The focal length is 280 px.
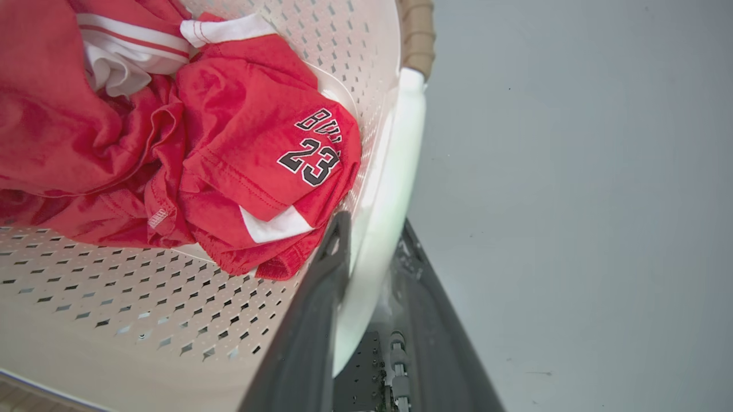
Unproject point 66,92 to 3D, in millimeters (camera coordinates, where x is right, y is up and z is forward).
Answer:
(-180, 67, 161)

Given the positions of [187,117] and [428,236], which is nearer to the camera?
[187,117]

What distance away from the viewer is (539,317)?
390 millimetres

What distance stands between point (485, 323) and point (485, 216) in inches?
5.99

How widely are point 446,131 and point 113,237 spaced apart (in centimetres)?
37.5

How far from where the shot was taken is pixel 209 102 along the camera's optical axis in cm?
19.8

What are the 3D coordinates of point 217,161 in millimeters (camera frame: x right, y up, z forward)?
(-99, 29, 189)

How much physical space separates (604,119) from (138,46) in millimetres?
528

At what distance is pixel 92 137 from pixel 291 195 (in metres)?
0.131

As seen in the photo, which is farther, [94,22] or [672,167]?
[672,167]

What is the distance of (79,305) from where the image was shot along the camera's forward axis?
0.522 ft

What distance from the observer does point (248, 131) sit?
19.4cm

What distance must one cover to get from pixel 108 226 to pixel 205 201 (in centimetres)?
7.5

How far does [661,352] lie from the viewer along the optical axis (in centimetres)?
38.7

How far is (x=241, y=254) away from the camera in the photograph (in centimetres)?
20.7

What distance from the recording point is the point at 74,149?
0.166m

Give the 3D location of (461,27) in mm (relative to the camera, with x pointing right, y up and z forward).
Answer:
(132, 237, 371)

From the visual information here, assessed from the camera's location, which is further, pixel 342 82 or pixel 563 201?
pixel 563 201

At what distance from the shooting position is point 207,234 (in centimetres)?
20.1

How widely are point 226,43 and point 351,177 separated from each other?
0.456 feet

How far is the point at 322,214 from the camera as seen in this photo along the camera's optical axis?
203 mm
